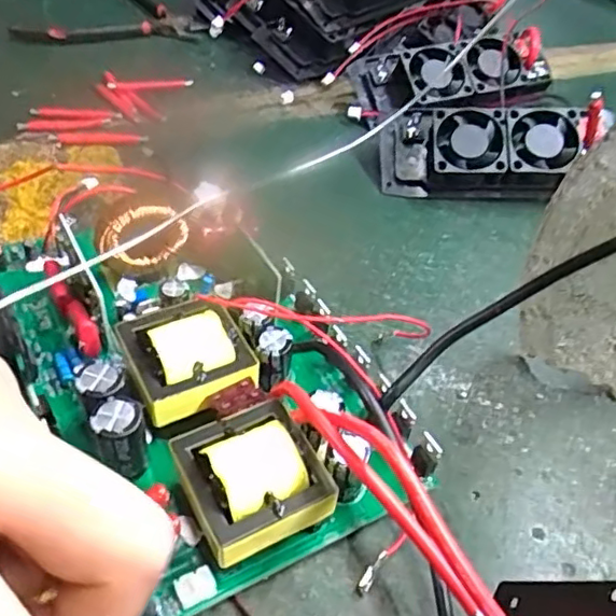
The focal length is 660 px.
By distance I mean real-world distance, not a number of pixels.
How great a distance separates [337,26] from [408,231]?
0.623 ft

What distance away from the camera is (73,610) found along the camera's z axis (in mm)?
145

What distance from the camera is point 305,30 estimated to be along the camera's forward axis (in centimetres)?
47.9

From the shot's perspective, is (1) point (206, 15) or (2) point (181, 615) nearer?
(2) point (181, 615)

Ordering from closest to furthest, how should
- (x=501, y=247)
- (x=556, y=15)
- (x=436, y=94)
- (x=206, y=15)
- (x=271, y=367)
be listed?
(x=271, y=367) < (x=501, y=247) < (x=436, y=94) < (x=206, y=15) < (x=556, y=15)

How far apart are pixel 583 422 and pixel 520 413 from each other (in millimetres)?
27

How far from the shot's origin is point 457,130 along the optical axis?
0.38 metres

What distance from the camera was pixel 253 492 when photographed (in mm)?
217

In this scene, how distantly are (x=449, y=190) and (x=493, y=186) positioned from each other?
0.03 meters

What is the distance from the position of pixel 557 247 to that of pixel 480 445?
0.09 m

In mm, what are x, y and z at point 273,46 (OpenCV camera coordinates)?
(-26, -195, 489)

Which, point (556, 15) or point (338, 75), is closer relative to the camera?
point (338, 75)

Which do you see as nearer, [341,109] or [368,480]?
[368,480]

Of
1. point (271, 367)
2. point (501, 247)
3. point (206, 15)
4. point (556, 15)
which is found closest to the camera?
point (271, 367)

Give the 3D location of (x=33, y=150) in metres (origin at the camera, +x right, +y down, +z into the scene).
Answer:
(-0.168, -0.097, 0.403)

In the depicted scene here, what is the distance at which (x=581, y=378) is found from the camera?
29.4 cm

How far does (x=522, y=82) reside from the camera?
1.456 feet

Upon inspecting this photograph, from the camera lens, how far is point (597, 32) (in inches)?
24.40

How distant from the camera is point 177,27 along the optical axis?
0.53 metres

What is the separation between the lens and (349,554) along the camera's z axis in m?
0.24

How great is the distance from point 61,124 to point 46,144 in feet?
0.08

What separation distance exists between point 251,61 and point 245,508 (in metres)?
0.38

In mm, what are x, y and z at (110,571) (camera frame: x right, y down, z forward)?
(-42, 56, 140)
